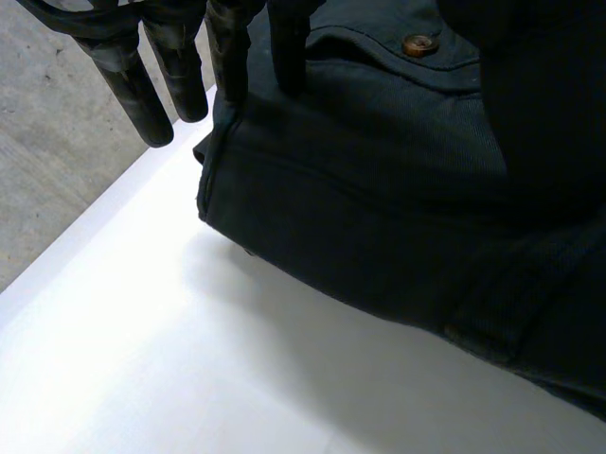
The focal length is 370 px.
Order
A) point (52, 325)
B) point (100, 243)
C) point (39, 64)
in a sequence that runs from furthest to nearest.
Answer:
point (39, 64) > point (100, 243) > point (52, 325)

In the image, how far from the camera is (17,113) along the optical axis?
47.7 cm

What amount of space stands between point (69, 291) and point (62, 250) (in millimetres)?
168

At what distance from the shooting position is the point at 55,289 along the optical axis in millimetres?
326

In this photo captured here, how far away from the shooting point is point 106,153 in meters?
0.551

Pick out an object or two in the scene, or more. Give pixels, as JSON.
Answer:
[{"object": "brown button", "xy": [417, 44]}]

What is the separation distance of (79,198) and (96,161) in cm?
5.9

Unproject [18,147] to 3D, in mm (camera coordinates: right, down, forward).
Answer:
(-373, -109, 481)

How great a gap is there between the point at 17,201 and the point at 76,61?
0.209 meters

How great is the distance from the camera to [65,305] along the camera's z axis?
28.2cm

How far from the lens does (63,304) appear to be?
0.288 m

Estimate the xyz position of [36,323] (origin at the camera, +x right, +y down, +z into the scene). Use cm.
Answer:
(-20.5, 7.2, 28.3)

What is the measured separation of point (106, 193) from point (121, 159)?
6.7cm

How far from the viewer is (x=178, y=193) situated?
325 millimetres

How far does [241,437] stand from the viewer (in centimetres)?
15.3

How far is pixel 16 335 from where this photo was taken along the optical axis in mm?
281

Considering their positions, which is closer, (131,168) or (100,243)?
(100,243)

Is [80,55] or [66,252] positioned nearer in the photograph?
[66,252]
